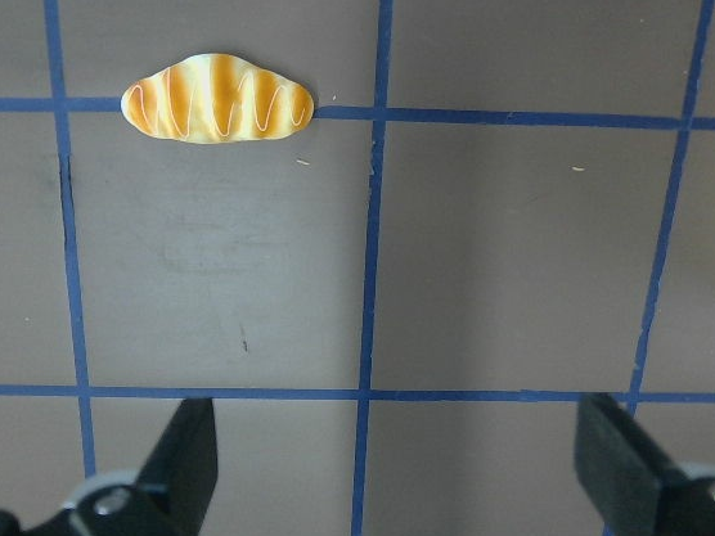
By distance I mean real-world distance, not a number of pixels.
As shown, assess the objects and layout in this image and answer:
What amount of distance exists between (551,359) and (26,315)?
1.459 feet

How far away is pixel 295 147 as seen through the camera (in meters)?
0.46

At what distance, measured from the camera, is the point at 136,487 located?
104 millimetres

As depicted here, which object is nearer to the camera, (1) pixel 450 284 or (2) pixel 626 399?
(1) pixel 450 284

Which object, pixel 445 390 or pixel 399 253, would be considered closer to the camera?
pixel 399 253

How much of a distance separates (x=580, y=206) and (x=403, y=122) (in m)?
0.16

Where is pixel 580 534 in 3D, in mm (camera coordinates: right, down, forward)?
(214, 256, 580)

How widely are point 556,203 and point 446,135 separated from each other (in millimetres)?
106

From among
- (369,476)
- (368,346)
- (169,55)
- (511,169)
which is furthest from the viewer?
(369,476)

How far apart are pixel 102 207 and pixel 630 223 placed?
1.393 ft

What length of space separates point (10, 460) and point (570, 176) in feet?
1.77

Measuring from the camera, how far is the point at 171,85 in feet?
1.38

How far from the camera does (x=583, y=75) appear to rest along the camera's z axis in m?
0.46

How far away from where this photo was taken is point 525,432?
1.790ft

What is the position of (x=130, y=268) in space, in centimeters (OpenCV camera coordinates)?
(-18.4, 0.0, 48.7)

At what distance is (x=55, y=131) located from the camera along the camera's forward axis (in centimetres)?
45.4

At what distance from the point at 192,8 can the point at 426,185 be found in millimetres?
218

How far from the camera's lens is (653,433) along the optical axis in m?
0.55

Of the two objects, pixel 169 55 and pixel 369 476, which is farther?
pixel 369 476

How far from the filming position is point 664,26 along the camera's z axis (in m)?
0.45

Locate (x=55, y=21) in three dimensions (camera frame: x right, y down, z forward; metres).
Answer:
(-0.219, -0.179, 0.431)

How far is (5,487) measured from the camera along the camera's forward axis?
54.0cm

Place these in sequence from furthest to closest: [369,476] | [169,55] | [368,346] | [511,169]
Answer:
[369,476] > [368,346] > [511,169] > [169,55]
